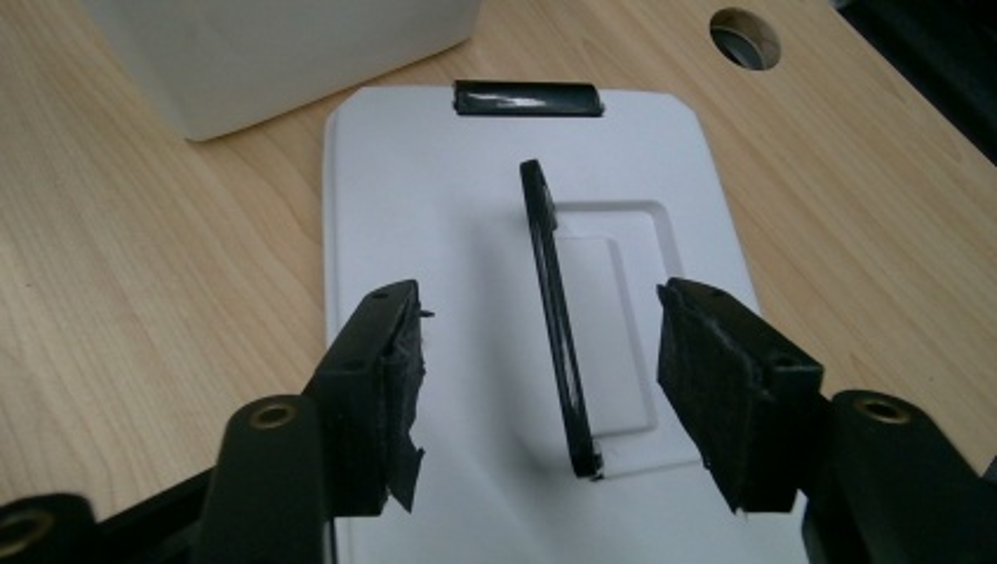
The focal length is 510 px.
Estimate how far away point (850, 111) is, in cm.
30.7
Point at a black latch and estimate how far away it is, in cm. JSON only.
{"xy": [527, 97], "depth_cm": 22.2}
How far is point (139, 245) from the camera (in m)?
0.20
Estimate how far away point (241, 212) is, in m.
0.21
